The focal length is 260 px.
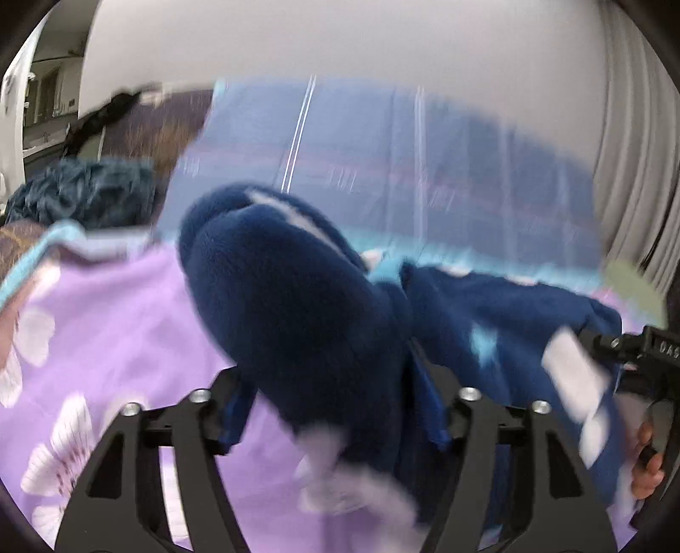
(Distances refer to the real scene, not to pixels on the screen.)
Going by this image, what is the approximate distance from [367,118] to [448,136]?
0.228m

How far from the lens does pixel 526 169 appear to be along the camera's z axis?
64.0cm

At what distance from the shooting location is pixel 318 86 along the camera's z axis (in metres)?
0.593

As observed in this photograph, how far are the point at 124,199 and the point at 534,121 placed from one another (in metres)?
1.399

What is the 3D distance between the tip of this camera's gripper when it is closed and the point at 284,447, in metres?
0.128

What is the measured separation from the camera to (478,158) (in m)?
0.615

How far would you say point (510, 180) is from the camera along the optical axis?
2.079ft

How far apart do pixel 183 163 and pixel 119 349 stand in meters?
0.462

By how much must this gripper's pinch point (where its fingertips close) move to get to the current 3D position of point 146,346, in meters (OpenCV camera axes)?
(-0.210, 0.040, 0.097)

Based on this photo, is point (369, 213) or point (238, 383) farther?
point (369, 213)

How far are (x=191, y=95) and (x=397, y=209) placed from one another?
71.8 cm

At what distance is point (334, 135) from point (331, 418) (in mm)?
629

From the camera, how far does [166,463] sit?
0.446 ft

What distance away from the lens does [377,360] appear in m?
0.091

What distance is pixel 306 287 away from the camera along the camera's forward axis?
0.263 feet

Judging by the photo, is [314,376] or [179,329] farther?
[179,329]

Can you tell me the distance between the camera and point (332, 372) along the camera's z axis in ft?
0.278

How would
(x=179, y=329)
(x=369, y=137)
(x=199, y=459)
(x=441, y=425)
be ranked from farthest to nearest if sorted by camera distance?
(x=369, y=137) > (x=179, y=329) > (x=441, y=425) > (x=199, y=459)

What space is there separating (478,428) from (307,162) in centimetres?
59.2

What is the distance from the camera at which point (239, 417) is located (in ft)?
0.244

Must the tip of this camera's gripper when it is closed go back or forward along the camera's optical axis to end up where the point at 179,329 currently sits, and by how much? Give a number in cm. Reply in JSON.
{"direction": "forward", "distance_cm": 12.4}

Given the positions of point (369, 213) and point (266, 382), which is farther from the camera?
point (369, 213)

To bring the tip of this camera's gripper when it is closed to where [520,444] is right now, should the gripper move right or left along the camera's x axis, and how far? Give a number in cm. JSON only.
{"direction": "right", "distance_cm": 5.8}

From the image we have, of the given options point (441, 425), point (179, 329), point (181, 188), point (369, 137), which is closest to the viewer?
point (441, 425)

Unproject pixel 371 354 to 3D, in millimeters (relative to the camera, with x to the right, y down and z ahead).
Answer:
(12, 27, 89)

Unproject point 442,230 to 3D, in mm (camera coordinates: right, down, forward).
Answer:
(247, -112, 579)

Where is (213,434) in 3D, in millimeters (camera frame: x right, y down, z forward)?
(-36, 45, 60)
